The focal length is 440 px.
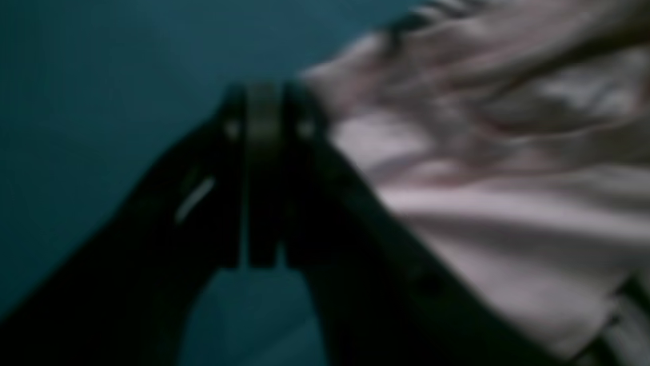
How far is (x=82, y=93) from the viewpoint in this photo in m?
0.169

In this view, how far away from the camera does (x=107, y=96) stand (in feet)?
0.567

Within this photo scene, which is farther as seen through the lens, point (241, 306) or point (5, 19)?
point (241, 306)

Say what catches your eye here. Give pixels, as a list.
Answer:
- shirt [543, 180]

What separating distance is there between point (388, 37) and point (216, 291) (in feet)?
0.495

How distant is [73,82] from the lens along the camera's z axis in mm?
167

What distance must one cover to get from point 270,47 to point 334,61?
0.109ft

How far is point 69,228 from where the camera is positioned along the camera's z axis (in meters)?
0.174

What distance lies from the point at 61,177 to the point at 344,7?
15.3 centimetres

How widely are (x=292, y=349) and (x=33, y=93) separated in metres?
0.165

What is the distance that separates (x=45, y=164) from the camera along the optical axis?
16.7 cm

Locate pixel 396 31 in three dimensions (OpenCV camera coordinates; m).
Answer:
(0.035, -0.077, 0.223)

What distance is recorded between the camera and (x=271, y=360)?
0.214 metres

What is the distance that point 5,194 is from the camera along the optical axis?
163mm

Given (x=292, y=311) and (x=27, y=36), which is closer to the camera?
(x=27, y=36)

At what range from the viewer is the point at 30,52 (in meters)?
0.160

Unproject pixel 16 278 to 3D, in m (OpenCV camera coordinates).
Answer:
(-0.129, 0.040, 0.168)
